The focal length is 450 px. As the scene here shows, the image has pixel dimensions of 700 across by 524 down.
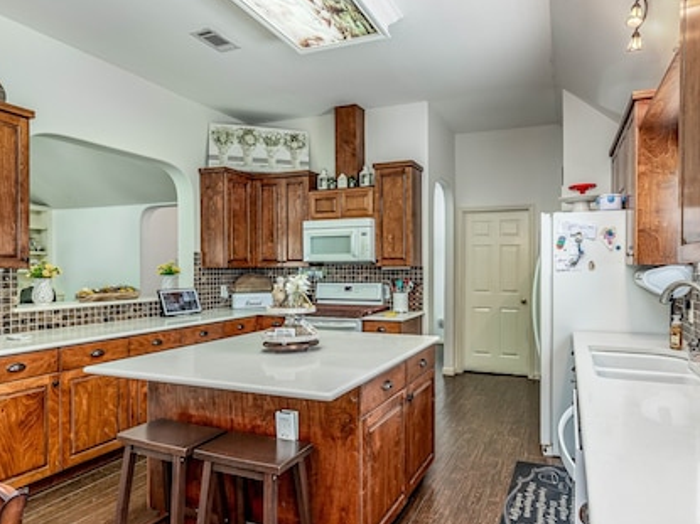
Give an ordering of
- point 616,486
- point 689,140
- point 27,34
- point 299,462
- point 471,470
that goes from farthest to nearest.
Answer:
1. point 27,34
2. point 471,470
3. point 299,462
4. point 689,140
5. point 616,486

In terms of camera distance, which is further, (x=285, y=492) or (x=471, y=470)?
(x=471, y=470)

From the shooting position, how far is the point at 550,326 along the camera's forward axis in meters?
2.95

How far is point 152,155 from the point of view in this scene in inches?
174

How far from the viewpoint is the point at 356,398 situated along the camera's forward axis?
1834mm

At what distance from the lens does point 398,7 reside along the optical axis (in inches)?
116

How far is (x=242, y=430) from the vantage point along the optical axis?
2085 millimetres

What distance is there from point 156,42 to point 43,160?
3418 millimetres

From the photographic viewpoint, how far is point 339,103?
4750mm

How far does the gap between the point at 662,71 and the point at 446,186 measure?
2.90 m

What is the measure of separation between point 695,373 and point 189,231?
4491 mm

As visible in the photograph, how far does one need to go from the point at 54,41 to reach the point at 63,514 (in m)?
3.22

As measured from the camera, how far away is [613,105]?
11.2ft

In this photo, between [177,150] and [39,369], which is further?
[177,150]

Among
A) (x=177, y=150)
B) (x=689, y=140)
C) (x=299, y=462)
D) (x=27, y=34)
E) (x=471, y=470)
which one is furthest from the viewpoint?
(x=177, y=150)

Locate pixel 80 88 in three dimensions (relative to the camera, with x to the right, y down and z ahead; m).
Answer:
(-2.03, -1.33, 3.86)

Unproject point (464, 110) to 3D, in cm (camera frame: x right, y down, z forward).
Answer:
(127, -164, 475)

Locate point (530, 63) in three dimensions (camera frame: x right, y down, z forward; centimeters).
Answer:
(153, -167, 361)

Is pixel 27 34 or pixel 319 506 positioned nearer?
pixel 319 506

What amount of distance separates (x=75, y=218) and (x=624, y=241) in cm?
747

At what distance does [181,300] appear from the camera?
14.5 ft

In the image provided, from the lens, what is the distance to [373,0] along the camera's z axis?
109 inches

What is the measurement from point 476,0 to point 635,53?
103cm
